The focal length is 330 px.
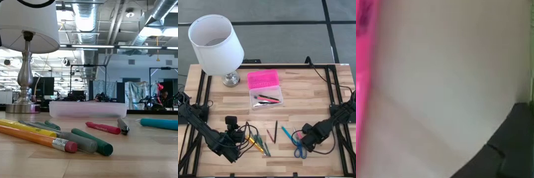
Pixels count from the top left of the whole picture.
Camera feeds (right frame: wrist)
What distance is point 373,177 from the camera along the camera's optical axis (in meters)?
0.111

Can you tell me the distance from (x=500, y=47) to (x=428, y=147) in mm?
38

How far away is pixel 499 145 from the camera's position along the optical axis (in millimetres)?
74

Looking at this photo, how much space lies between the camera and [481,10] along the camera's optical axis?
83 millimetres

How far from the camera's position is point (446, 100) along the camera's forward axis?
0.096m

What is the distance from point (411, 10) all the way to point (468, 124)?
3.7cm

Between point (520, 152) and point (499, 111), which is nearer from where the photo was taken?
point (520, 152)

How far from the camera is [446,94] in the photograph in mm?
95

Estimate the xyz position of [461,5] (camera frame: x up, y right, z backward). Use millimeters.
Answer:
(21, 4, -83)

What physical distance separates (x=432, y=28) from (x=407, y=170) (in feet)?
0.153

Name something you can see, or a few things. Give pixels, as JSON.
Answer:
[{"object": "pink highlighter", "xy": [358, 27]}]

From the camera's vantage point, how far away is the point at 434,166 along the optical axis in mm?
106

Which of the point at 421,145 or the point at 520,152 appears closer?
the point at 520,152

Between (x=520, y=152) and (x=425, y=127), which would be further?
(x=425, y=127)

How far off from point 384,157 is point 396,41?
3.7cm

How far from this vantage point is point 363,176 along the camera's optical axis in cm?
11.1

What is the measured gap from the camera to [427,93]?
9.5cm

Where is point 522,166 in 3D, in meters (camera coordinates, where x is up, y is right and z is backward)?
(-0.015, 0.015, -0.064)
